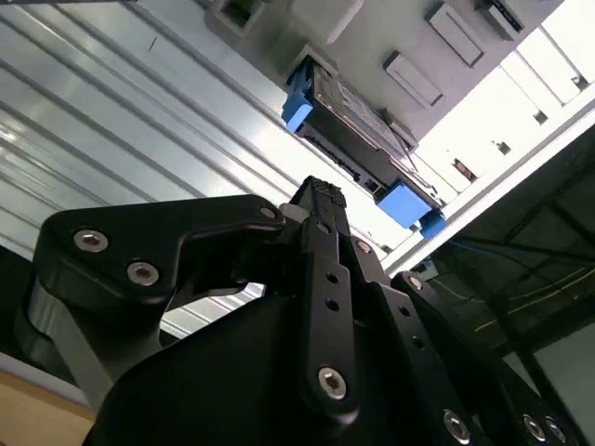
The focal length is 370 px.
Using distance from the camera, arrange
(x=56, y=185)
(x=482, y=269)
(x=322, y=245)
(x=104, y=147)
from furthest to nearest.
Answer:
(x=482, y=269)
(x=56, y=185)
(x=104, y=147)
(x=322, y=245)

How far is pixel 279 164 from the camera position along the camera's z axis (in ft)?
1.243

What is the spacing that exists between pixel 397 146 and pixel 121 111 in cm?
26.5

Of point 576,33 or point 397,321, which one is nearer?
point 397,321

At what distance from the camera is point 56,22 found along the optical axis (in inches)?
12.45

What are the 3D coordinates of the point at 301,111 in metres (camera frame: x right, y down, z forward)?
(0.003, -0.055, 0.185)

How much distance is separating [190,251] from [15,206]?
1.450ft

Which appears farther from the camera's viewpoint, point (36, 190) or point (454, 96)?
point (36, 190)

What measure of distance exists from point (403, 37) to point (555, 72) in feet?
0.469

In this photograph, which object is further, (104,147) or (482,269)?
(482,269)

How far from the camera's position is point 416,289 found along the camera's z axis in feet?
0.366

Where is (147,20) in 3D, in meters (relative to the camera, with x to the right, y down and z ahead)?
(-0.127, -0.172, 0.313)

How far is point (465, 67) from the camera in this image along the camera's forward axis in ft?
1.026

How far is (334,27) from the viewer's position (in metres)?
0.180

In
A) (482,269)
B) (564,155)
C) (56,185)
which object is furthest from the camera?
(482,269)

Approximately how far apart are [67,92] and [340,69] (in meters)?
0.258

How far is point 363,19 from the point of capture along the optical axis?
297 mm

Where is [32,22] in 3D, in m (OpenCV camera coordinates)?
(-0.229, -0.173, 0.317)

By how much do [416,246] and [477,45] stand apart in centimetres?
21.6

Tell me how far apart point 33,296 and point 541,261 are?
5.288 feet

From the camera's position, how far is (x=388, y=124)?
0.320 meters

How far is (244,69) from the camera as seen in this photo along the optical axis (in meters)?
0.330

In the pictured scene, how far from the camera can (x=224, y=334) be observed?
72mm
